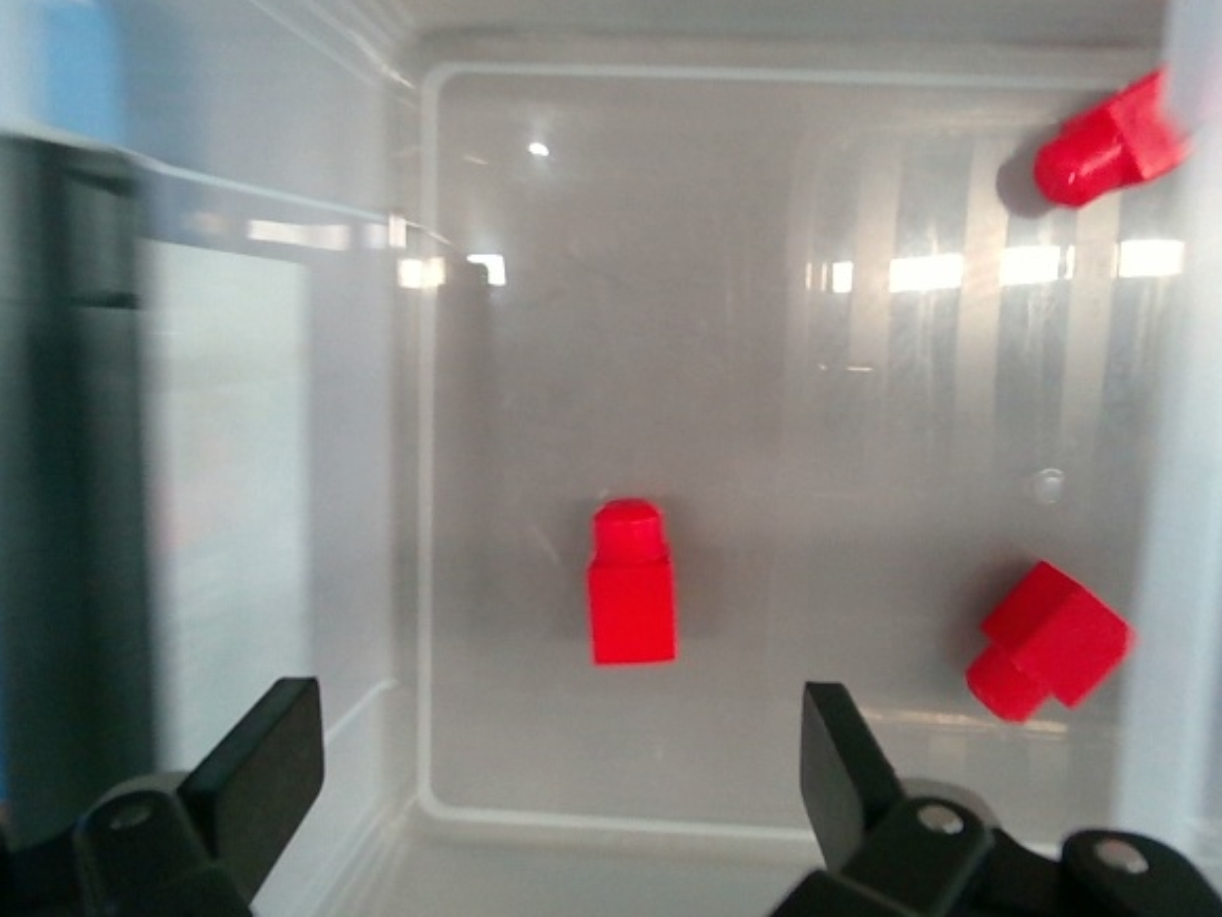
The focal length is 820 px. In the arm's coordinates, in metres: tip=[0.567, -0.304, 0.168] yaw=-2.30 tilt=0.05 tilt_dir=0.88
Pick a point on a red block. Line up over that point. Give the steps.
Red block: pixel (1056, 638)
Spot straight below the gripper: (602, 557)
Offset right in the picture ≈ 0.164 m
Offset up in the picture ≈ -0.032 m
Picture right, in the arm's axes = (cos(yaw), sin(yaw)) = (cos(-2.30), sin(-2.30)) = (-0.666, -0.746)
Picture up, in the arm's axes = (-sin(yaw), cos(yaw)) = (0.746, -0.666)
Move = offset right * picture right + offset up * picture up = 0.164 * (-0.666, -0.746) + (-0.032) * (0.746, -0.666) = (-0.133, -0.101) m
Target = tip + move = (0.567, -0.304) + (-0.133, -0.101) = (0.434, -0.405) m
Length of the move = sqrt((-0.133)^2 + (-0.101)^2) = 0.167 m
Lined up before the move (within 0.02 m)? 0.167 >= 0.02, so no
